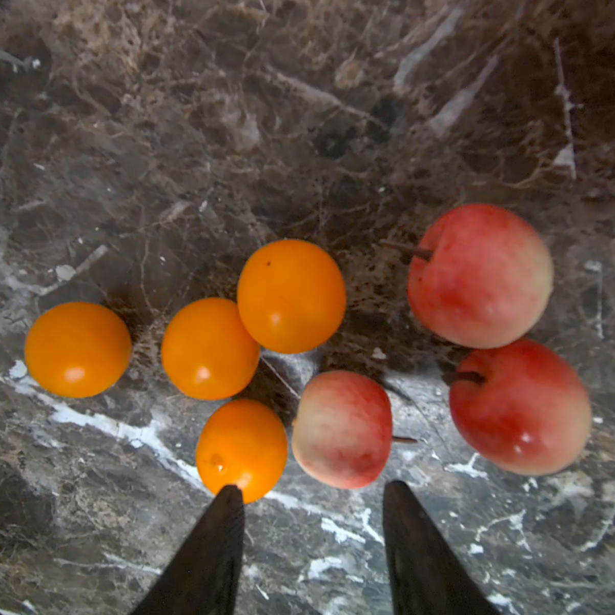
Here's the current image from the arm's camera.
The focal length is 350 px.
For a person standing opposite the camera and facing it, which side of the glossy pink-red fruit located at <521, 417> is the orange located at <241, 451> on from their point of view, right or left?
Right.
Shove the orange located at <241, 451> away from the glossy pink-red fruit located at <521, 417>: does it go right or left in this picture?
Left.
